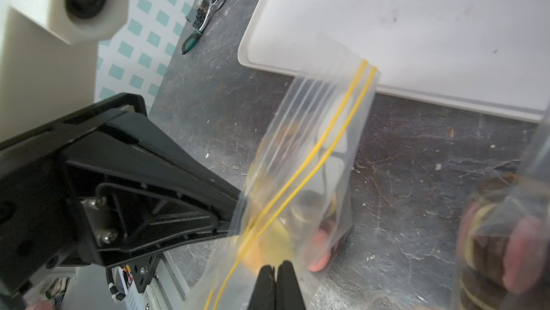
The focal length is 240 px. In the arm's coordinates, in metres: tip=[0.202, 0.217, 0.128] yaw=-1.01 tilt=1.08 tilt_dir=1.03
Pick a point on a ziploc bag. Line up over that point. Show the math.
Ziploc bag: at (536, 298)
Spot straight below the gripper: (378, 278)
Gap right in the picture ≈ 0.077 m
Gap up in the picture ≈ -0.003 m
Picture right, in the arm's axes = (cos(yaw), sin(yaw)) = (cos(-1.01), sin(-1.01)) = (0.532, -0.847)
Picture up, in the arm's axes = (-sin(yaw), cos(yaw)) = (0.847, 0.532)
Move = gap right × picture right + gap up × picture up = 0.077 × (0.532, -0.847) + (-0.003) × (0.847, 0.532) = (0.038, -0.067) m
New position = tip + move = (0.202, 0.217) + (0.038, -0.067) = (0.240, 0.150) m
Length of the move = √(0.038² + (-0.067)²) = 0.077 m
Lined up to begin with (within 0.02 m)? 0.077 ≥ 0.02, so no
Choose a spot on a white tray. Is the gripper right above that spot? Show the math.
White tray: at (467, 16)
Spot straight below the gripper: (378, 278)
Gap right in the picture ≈ 0.099 m
Gap up in the picture ≈ 0.168 m
Picture right, in the arm's axes = (cos(yaw), sin(yaw)) = (cos(-1.01), sin(-1.01)) = (0.532, -0.847)
Picture up, in the arm's axes = (-sin(yaw), cos(yaw)) = (0.847, 0.532)
Move = gap right × picture right + gap up × picture up = 0.099 × (0.532, -0.847) + 0.168 × (0.847, 0.532) = (0.195, 0.006) m
New position = tip + move = (0.202, 0.217) + (0.195, 0.006) = (0.397, 0.223) m
Length of the move = √(0.195² + 0.006²) = 0.195 m
Lined up (within 0.02 m)? 0.195 ≥ 0.02, so no
